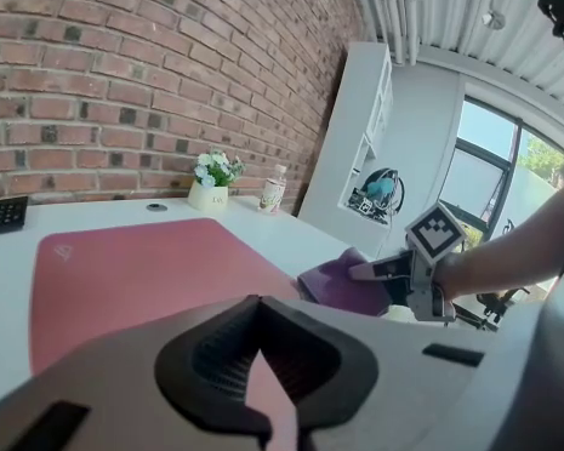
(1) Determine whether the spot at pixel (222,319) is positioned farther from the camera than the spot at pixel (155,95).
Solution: no
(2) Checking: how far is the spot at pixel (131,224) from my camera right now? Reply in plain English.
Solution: The depth at the spot at pixel (131,224) is 32.1 cm.
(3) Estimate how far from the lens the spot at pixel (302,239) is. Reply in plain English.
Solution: The camera sees the spot at pixel (302,239) at a depth of 56.4 cm.
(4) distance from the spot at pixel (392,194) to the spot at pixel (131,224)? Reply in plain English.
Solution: The spot at pixel (392,194) and the spot at pixel (131,224) sit about 165.0 cm from each other.
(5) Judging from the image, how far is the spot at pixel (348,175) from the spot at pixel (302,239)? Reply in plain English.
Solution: The 3D distance between the spot at pixel (348,175) and the spot at pixel (302,239) comes to 77.7 cm.
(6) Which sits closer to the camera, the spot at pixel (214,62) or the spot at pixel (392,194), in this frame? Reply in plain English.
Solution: Of the two, the spot at pixel (214,62) and the spot at pixel (392,194), the one nearest the camera is the spot at pixel (214,62).
